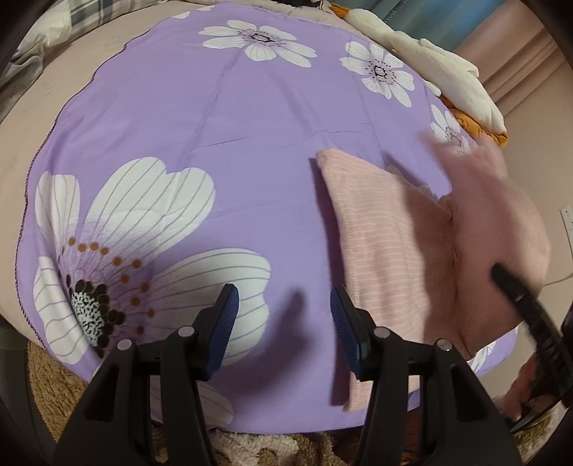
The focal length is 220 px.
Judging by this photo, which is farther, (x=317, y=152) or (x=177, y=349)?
(x=317, y=152)

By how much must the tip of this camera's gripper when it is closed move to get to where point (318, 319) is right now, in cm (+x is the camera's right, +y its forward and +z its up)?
(2.3, 2.2, -2.7)

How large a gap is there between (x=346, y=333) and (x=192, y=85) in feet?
0.88

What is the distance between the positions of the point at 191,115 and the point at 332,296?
0.20m

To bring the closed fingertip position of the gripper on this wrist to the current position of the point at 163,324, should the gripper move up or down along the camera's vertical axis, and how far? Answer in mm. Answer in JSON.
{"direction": "down", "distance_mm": 20}

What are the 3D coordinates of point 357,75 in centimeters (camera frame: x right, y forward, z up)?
(16.2, 39.2, 36.5)

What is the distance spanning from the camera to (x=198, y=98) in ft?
0.61

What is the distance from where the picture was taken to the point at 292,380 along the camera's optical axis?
5.05 inches

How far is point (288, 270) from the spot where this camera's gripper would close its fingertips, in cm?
2.8

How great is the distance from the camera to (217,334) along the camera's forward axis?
0.08 m

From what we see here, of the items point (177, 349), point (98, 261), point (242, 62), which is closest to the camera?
point (177, 349)

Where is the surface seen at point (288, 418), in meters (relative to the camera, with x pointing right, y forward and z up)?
(0.001, 0.116, -0.130)

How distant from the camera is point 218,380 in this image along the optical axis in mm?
111

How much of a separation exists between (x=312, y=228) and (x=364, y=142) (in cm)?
17.0

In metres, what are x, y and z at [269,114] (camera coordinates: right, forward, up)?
(-0.019, 0.215, 0.131)

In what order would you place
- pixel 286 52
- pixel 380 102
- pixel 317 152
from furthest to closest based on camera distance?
pixel 380 102, pixel 286 52, pixel 317 152

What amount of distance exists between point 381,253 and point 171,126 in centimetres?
21.0

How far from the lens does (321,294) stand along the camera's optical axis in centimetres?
16.0

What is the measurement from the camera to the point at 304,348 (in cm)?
14.0

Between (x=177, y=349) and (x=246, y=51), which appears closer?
(x=177, y=349)

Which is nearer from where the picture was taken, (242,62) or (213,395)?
(213,395)

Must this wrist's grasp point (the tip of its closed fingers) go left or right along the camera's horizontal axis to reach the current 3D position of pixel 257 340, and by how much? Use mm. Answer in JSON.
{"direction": "left", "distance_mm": 19}

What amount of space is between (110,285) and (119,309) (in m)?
0.01

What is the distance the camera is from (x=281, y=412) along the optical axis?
116mm

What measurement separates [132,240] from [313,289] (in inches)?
5.21

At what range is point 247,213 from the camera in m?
0.16

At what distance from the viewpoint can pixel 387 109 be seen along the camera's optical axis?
0.37 meters
